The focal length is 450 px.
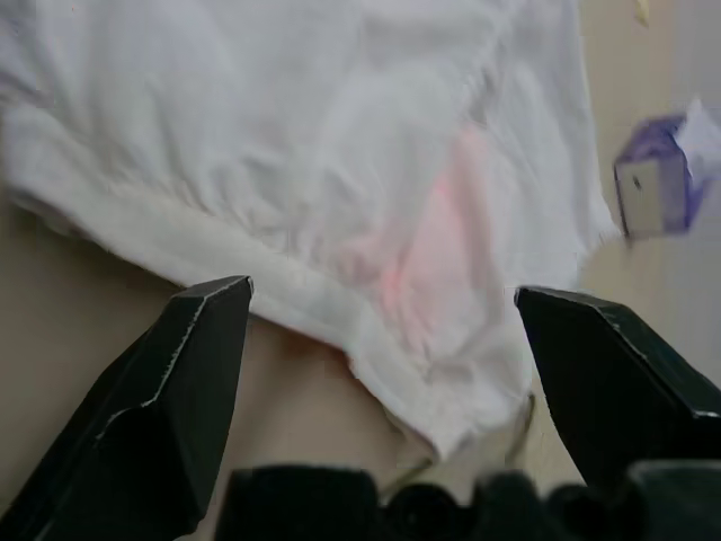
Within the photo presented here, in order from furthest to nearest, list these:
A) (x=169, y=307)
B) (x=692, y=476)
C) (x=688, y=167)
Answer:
1. (x=688, y=167)
2. (x=169, y=307)
3. (x=692, y=476)

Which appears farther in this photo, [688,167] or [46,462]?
[688,167]

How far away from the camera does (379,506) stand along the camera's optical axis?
53mm

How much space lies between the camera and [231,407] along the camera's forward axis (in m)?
0.084

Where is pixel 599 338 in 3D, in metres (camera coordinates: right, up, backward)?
(0.039, -0.011, -0.072)

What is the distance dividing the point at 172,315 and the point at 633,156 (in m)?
0.456

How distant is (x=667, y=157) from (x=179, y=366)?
46.2 centimetres

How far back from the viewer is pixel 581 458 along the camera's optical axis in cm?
7.6

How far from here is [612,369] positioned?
6.8cm

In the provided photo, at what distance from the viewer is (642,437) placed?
0.063 metres

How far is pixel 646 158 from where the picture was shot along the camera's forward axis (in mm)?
404

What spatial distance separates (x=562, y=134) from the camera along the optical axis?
30.9 cm

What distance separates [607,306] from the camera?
0.244ft

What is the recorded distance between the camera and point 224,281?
0.093m

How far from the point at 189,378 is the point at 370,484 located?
30mm

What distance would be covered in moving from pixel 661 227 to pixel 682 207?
25mm

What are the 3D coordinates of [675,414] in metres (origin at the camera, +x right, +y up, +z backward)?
(0.041, -0.019, -0.058)

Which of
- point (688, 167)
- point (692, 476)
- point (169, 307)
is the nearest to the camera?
point (692, 476)

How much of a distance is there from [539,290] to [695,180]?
1.388 ft

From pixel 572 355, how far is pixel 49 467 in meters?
0.080

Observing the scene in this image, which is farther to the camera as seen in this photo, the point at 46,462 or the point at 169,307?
the point at 169,307

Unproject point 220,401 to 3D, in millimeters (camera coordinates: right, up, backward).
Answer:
(-24, -23, -77)
